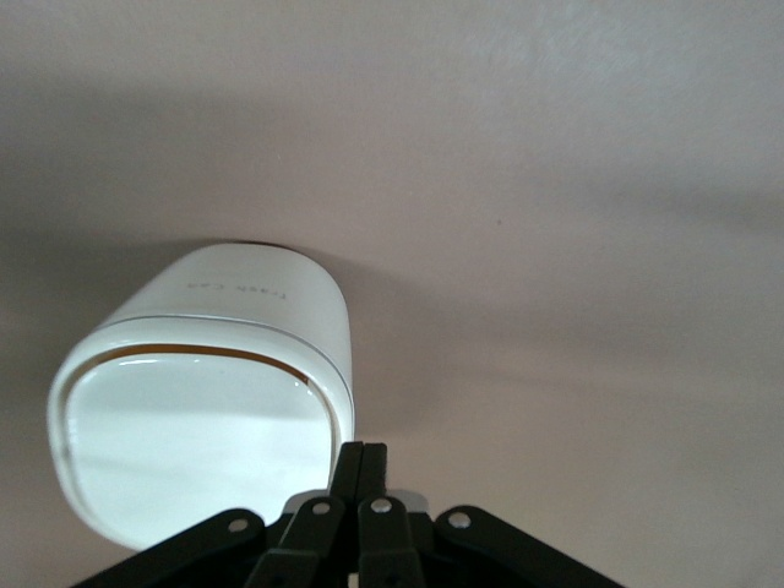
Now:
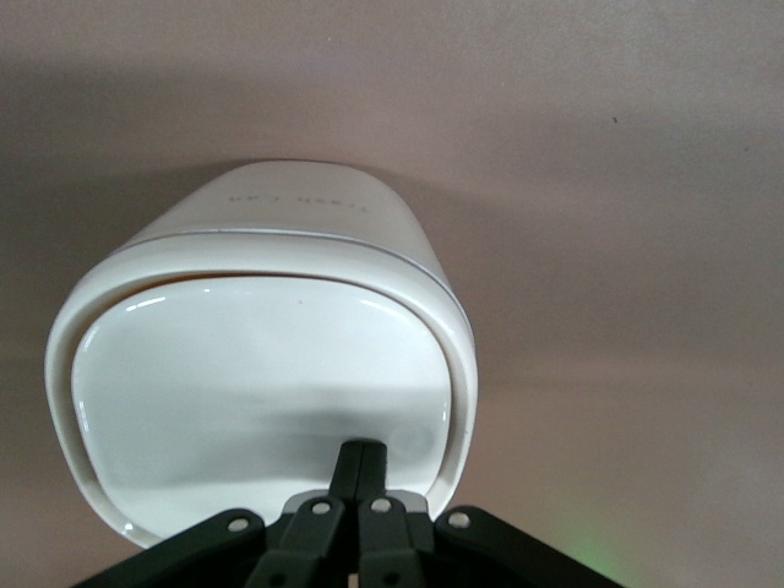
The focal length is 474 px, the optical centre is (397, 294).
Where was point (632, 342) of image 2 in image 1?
[525, 392]
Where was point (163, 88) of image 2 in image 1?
[149, 184]
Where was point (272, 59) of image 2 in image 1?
[234, 168]
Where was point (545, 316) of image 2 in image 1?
[451, 369]
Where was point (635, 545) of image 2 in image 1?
hidden
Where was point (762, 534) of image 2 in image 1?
[651, 563]
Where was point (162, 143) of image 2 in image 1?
[145, 224]
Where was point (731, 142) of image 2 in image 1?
[590, 242]
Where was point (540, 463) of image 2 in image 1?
[454, 493]
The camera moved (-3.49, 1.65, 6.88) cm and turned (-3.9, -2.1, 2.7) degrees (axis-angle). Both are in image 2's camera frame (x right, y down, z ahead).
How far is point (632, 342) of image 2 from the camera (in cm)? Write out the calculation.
In image 1: (525, 392)
Lens distortion: small
Without the rotation = (525, 392) rotated by (3.9, 2.1, -2.7) degrees = (546, 353)
Disparity in x = 546 − 632 = -86 px
Pixels from centre = 546 − 397 = 149 px
Depth = (focal length × move right − pixels from centre × move ahead) ÷ disparity = (474 × (-3.49) − 149 × 6.88) ÷ (-86) = (-1654.26 − 1025.12) ÷ (-86) = -2679.38 ÷ (-86) = 31.2 cm
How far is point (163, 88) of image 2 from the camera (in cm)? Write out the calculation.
In image 1: (149, 184)
Lens distortion: small
Without the rotation = (149, 184) rotated by (3.9, 2.1, -2.7) degrees = (161, 163)
Disparity in y = 163 − 88 = 75 px
Pixels from centre = 163 − 294 = -131 px
Depth = (focal length × move down − pixels from centre × move ahead) ÷ disparity = (474 × 1.65 − (-131) × 6.88) ÷ 75 = (782.1 − (-901.28)) ÷ 75 = 1683.38 ÷ 75 = 22.4 cm
